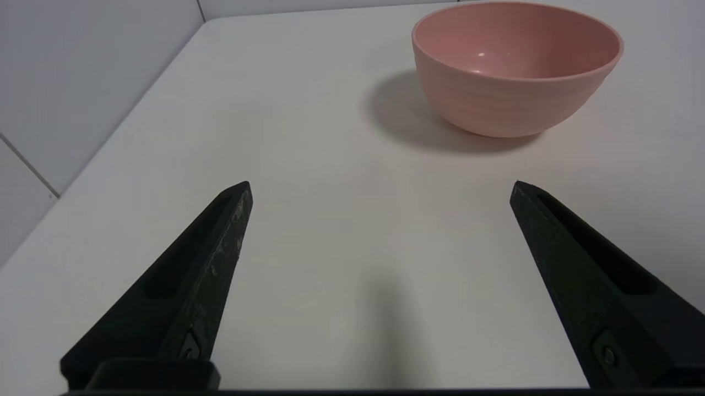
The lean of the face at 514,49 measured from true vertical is 23 deg.
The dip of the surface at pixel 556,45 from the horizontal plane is 73 deg.
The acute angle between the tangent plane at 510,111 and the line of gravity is 22 deg.
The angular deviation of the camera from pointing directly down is 45 deg.
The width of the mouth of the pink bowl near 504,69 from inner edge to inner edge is 0.144 metres.
